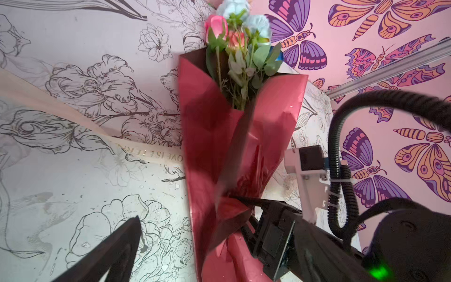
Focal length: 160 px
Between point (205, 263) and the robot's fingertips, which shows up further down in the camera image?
Point (205, 263)
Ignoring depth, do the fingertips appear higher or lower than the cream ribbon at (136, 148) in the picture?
Lower
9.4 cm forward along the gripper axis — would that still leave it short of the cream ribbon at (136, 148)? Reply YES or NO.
YES
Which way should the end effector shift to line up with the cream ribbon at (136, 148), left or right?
Left
